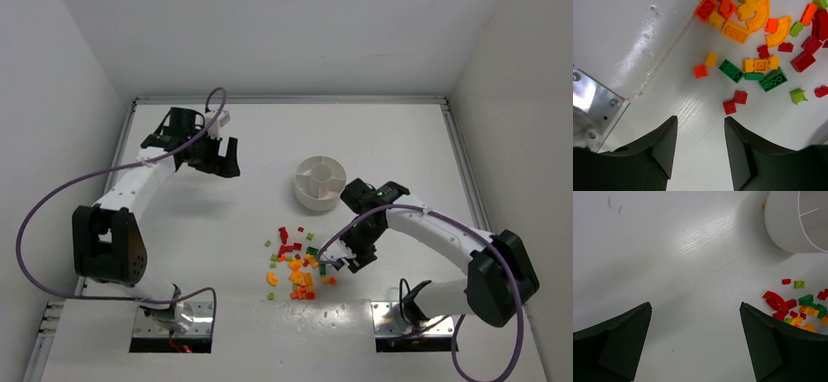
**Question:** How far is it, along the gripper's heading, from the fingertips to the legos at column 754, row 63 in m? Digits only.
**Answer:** 0.083

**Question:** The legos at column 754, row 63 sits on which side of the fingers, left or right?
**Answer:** right

